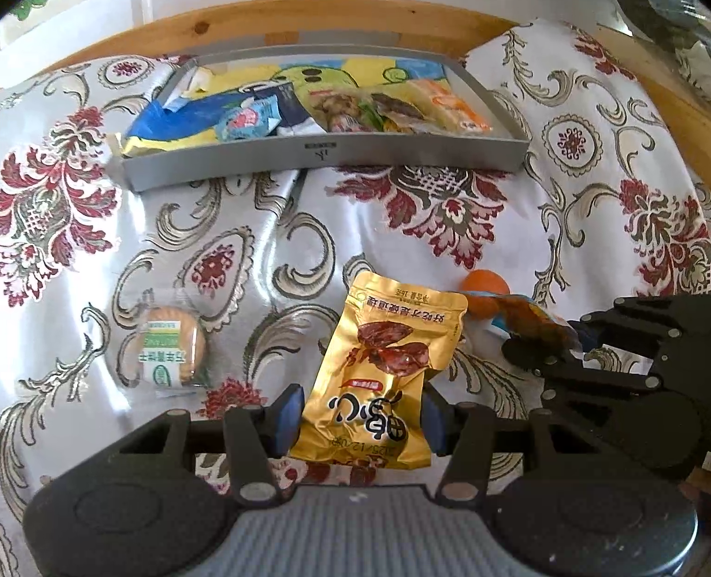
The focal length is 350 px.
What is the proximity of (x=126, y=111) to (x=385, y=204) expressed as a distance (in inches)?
10.84

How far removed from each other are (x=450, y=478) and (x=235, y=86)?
0.448m

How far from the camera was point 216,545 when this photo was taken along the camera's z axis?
0.136ft

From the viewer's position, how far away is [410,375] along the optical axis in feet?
0.481

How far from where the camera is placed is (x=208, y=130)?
0.295 m

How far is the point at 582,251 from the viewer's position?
0.257 m

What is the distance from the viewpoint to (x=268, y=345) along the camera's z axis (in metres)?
0.205

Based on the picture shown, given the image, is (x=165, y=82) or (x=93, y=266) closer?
(x=93, y=266)

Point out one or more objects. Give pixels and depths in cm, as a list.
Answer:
- shallow grey rectangular tray [324, 156]: 25.5 cm
- patterned silver-and-red tablecloth [245, 265]: 21.1 cm
- green label [171, 348]: 17.9 cm

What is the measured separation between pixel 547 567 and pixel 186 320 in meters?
0.204

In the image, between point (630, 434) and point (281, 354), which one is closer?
point (630, 434)

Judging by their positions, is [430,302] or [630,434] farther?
[430,302]

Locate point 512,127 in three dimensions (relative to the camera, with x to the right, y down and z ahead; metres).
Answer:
(0.150, -0.158, 0.282)

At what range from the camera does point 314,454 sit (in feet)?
0.435

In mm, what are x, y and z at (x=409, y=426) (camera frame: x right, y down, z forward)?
(23, 57, 134)

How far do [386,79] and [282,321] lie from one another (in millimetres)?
348

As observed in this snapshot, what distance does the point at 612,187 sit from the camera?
0.237 m

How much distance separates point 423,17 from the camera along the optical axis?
0.370m
